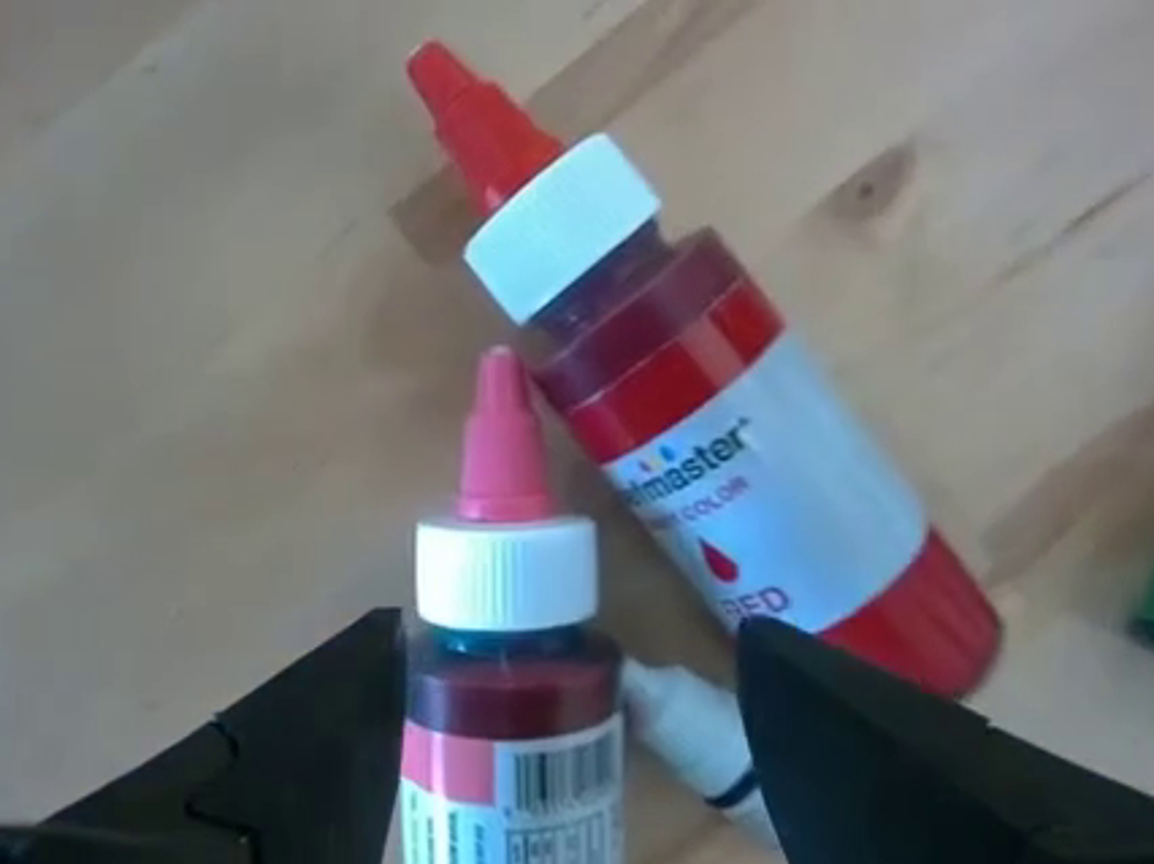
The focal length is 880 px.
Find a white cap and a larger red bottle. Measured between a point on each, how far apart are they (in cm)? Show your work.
White cap: pixel (581, 207), depth ~ 11.7 cm
Larger red bottle: pixel (767, 491), depth ~ 11.9 cm
Gap in the image plane ~ 4.6 cm
Depth gap = 11.9 - 11.7 = 0.2 cm
Total distance = sqrt(gap in the image plane**2 + depth gap**2) = sqrt(4.6**2 + 0.2**2) = 4.6 cm
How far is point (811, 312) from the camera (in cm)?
14.9
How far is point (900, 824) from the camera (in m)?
0.07
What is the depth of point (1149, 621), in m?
0.15
